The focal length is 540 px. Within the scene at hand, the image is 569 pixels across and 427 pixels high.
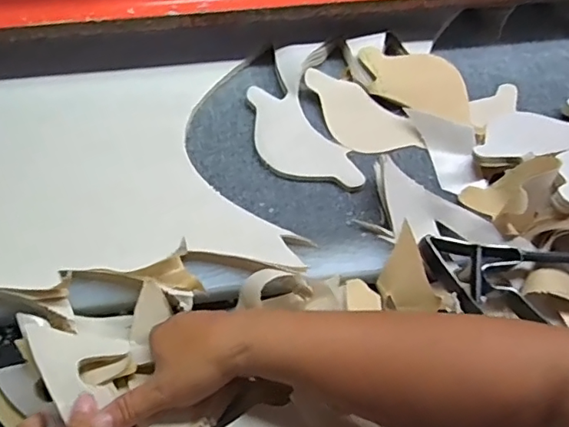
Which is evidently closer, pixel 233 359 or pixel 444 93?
pixel 233 359

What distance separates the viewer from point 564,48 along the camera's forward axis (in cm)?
68.8

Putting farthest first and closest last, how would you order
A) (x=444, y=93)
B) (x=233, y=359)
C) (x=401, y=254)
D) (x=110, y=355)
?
(x=444, y=93) > (x=401, y=254) > (x=110, y=355) > (x=233, y=359)

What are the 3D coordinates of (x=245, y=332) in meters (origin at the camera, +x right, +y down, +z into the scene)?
(-0.028, 0.084, 0.379)

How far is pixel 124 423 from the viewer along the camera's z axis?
1.275 feet

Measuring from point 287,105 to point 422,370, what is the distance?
35.3 centimetres

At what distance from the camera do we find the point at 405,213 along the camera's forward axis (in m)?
0.526

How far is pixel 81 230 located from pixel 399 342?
1.142ft

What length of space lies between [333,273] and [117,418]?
0.236 m

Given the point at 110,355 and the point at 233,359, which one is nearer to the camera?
the point at 233,359

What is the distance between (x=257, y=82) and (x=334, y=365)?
0.382m

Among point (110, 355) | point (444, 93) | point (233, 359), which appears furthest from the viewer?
point (444, 93)

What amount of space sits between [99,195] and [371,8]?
36.0 cm

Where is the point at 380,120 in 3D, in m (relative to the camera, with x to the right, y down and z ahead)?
(0.108, -0.105, 0.609)

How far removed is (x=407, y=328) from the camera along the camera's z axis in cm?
34.4

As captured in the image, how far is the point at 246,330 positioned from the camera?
379 mm

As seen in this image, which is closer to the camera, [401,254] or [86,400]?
[86,400]

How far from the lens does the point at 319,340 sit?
1.182 feet

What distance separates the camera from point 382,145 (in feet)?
1.968

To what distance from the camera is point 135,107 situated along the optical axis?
0.632 meters

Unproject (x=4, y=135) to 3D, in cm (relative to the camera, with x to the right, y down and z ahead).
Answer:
(-32.4, -9.0, 60.8)

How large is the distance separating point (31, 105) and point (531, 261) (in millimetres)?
578

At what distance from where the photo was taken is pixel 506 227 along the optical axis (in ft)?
1.713
